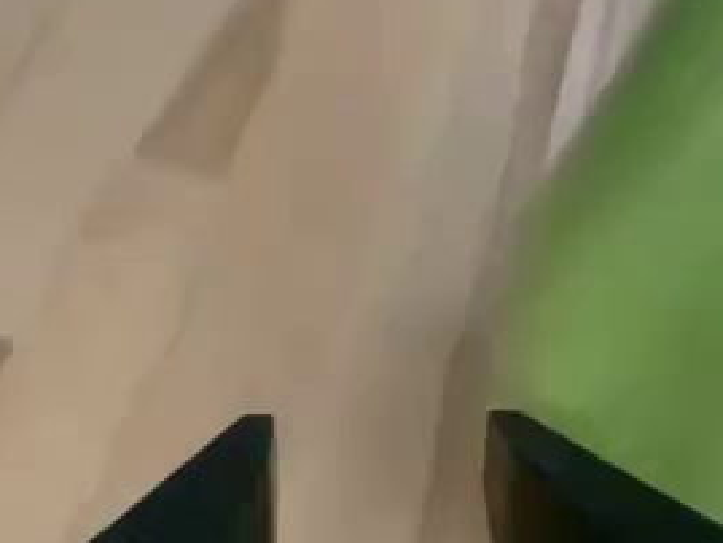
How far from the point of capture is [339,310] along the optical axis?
0.824 feet

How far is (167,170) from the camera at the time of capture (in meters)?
0.273

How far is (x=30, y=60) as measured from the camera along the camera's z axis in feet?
0.965

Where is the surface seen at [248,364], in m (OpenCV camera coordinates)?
(-0.032, 0.026, 0.242)

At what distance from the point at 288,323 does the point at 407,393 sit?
39mm

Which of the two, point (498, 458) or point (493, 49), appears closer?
point (498, 458)

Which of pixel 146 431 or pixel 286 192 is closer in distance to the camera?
pixel 146 431

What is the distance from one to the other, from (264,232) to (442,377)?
6.9 cm

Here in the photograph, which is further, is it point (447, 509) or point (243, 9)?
point (243, 9)

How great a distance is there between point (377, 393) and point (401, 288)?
33 mm

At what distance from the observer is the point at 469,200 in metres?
0.270

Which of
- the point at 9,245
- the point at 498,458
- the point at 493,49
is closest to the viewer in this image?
the point at 498,458

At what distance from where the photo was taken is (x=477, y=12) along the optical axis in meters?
0.307

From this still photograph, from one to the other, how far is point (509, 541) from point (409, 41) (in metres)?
0.232

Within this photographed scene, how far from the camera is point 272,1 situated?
0.309 m

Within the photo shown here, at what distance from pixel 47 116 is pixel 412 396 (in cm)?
15.1

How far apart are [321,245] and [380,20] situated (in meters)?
0.092

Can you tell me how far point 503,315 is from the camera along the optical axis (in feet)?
0.824

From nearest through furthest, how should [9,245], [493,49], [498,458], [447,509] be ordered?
[498,458]
[447,509]
[9,245]
[493,49]

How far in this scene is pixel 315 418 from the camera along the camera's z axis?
235 mm

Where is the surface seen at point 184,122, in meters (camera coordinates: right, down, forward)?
(-0.058, -0.048, 0.282)

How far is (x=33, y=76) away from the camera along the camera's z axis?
0.953ft

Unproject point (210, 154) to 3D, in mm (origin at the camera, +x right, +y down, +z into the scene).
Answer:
(-48, -37, 276)
